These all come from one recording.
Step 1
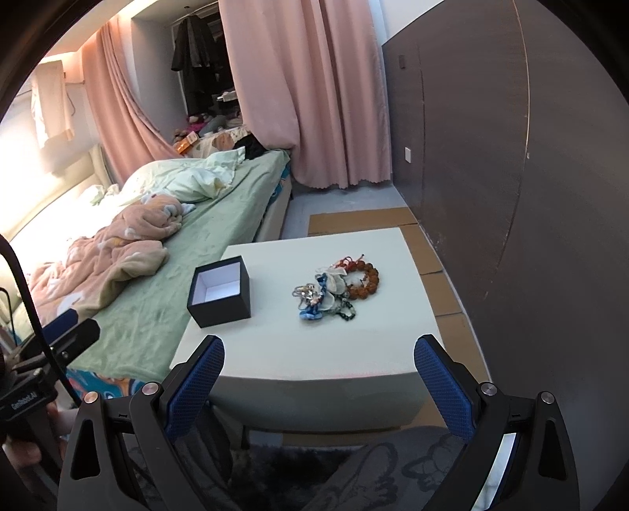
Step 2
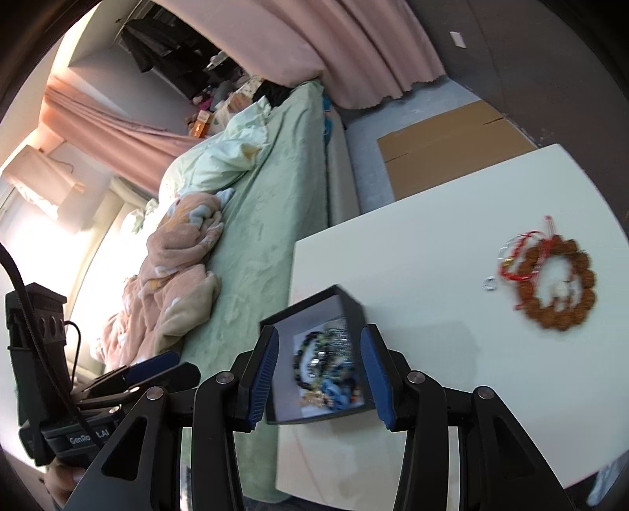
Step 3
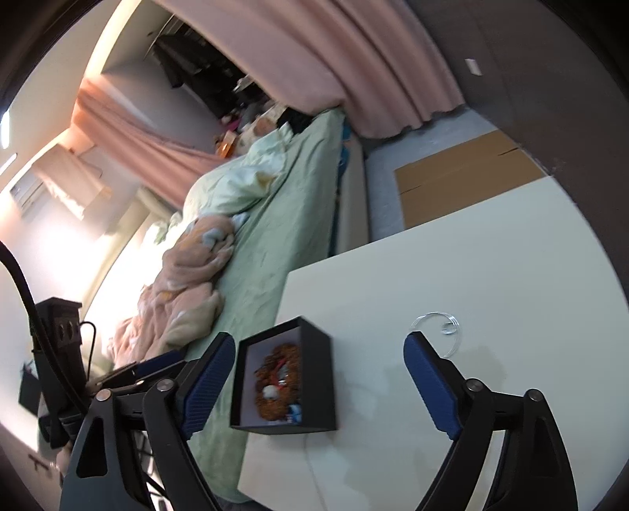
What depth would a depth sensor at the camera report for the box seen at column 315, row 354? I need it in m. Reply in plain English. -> Looks like 0.243 metres.
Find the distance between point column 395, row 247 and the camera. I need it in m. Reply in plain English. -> Approximately 0.303 metres.
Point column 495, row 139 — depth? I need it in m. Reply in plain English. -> Around 0.831 metres.
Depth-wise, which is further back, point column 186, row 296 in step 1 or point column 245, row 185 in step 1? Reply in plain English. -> Point column 245, row 185 in step 1 is deeper.
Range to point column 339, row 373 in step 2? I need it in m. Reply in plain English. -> Around 0.223 metres.
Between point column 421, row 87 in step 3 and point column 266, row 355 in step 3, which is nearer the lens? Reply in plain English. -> The closer one is point column 266, row 355 in step 3.
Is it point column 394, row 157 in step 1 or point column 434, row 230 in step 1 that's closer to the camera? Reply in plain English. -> Looks like point column 434, row 230 in step 1.
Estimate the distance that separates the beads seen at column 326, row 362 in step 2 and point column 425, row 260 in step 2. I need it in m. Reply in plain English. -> About 0.150 metres.
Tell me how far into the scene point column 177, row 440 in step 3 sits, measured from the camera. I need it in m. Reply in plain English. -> Maybe 0.046 metres.
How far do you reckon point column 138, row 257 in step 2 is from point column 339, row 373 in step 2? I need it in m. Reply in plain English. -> Best guess: 1.690 metres.
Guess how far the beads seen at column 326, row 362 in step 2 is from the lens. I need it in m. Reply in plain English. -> Estimated at 0.239 metres.
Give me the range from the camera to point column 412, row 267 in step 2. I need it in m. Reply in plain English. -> Close to 0.249 metres.
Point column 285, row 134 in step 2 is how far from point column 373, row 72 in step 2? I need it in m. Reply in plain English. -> roughly 0.885 metres
